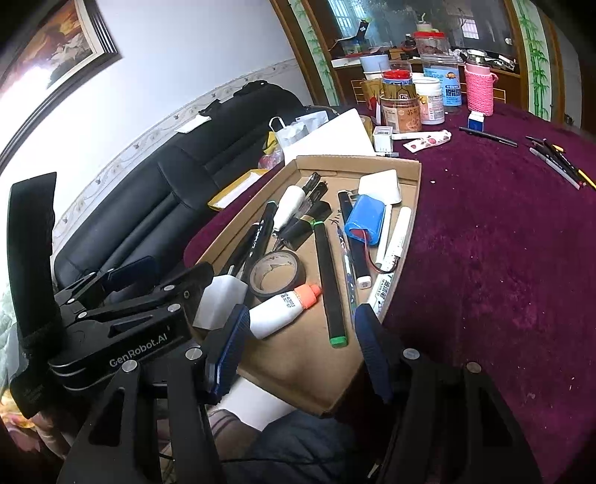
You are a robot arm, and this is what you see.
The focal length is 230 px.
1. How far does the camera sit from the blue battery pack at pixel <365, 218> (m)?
0.219 m.
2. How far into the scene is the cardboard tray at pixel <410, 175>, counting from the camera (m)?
0.270 m.
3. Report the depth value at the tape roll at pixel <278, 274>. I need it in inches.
9.5 in.
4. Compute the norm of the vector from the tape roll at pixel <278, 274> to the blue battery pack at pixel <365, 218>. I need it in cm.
10.8 cm.
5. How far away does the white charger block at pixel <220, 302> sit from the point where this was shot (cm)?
19.5 cm.
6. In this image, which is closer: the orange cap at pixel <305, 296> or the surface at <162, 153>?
The orange cap at pixel <305, 296>.
